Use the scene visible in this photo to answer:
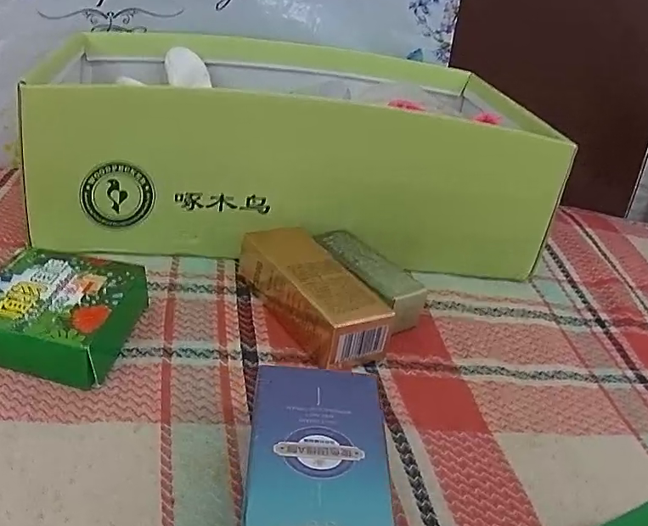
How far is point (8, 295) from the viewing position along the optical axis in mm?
229

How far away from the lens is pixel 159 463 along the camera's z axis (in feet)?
0.628

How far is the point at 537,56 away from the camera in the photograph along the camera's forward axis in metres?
0.460

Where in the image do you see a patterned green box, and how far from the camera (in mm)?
(52, 310), 224 mm

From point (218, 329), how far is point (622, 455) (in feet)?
0.596

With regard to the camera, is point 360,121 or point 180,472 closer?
point 180,472

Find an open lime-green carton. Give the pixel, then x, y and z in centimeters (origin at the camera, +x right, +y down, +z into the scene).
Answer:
[290, 193], at (-1.6, -3.4, 30.5)

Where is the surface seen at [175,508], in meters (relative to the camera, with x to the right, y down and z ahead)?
(-0.045, 0.073, 0.176)

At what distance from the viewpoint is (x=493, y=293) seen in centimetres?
34.0

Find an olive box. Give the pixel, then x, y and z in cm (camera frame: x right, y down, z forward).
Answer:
(374, 273), at (2.3, 0.5, 28.7)

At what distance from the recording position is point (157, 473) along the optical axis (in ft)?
0.615

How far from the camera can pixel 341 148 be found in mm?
297

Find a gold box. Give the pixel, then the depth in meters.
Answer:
(316, 302), 0.252 meters

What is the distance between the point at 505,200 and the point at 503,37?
191 mm

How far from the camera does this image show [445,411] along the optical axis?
0.797ft

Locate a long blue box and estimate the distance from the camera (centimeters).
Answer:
[316, 496], 14.5 centimeters

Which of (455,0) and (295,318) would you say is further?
(455,0)

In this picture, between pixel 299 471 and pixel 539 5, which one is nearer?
pixel 299 471

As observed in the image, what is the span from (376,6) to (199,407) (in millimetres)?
322

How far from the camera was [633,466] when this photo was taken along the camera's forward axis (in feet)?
0.769

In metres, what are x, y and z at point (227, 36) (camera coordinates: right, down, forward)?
(-0.064, -0.156, 0.407)

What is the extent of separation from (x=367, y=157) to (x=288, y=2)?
0.576 ft
